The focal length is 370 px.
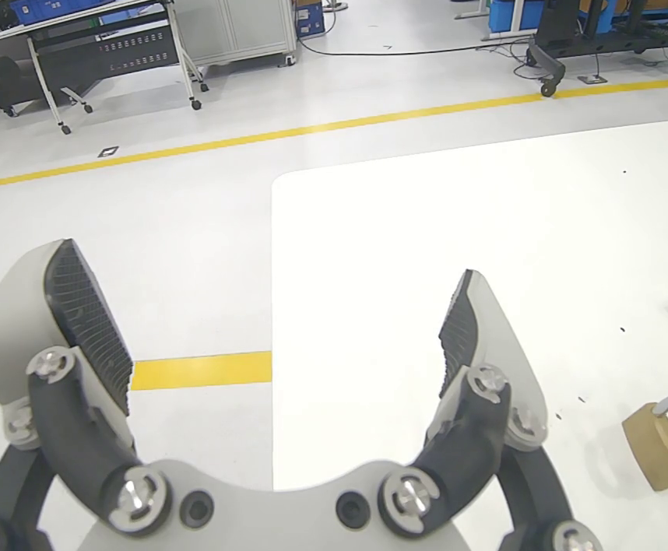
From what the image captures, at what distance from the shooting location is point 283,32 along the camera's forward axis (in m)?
2.834

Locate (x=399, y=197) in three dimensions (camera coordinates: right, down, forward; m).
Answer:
(0.078, -0.093, 0.453)

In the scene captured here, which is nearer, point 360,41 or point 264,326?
point 264,326

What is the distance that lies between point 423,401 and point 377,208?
22.8cm

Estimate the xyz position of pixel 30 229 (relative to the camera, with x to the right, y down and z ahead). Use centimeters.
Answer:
(-160.4, -23.5, 173.8)

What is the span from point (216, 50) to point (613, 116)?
271.9 cm

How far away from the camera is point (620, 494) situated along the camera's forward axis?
25.0cm

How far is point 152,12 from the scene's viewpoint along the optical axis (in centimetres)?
232.3

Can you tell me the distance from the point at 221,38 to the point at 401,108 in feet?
5.540

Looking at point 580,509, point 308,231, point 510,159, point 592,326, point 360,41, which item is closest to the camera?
point 580,509

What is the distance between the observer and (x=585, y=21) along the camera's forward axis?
93.13 inches

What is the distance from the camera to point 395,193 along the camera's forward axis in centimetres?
45.7

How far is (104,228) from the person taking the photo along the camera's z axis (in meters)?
1.675

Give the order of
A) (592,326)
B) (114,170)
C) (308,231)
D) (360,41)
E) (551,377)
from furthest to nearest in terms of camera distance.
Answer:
1. (360,41)
2. (114,170)
3. (308,231)
4. (592,326)
5. (551,377)

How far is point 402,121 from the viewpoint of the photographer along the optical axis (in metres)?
2.085

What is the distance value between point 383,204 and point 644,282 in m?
0.251

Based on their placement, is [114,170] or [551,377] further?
[114,170]

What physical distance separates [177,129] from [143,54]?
709mm

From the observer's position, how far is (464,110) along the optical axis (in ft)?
6.883

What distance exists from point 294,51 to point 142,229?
7.239 ft

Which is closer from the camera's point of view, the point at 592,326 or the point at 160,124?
the point at 592,326

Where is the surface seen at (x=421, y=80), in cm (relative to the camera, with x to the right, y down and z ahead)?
(57.4, -127.0, 242.7)

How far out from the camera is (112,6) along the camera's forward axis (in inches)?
78.61
